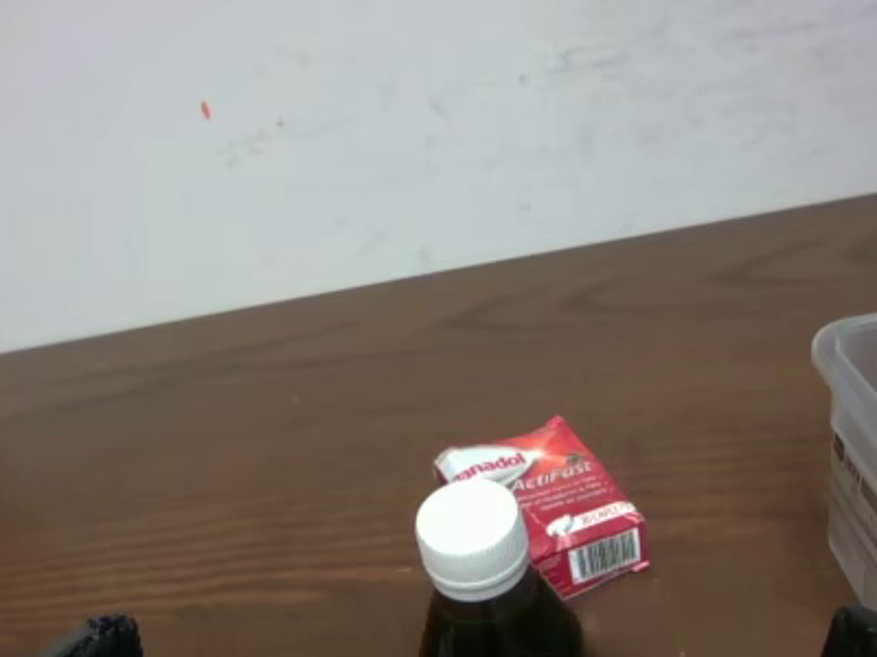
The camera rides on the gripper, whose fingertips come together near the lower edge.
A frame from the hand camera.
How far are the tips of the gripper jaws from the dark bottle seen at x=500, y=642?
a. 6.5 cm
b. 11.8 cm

b

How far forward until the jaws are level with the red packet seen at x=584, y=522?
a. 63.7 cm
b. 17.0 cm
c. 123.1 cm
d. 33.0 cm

b

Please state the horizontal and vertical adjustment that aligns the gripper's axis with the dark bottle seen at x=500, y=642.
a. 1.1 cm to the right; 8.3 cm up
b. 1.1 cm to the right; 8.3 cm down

b

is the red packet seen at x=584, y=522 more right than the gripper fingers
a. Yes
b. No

a

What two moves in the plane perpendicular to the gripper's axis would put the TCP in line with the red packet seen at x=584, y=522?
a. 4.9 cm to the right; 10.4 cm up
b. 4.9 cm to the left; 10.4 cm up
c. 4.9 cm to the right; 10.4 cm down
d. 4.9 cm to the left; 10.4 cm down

c

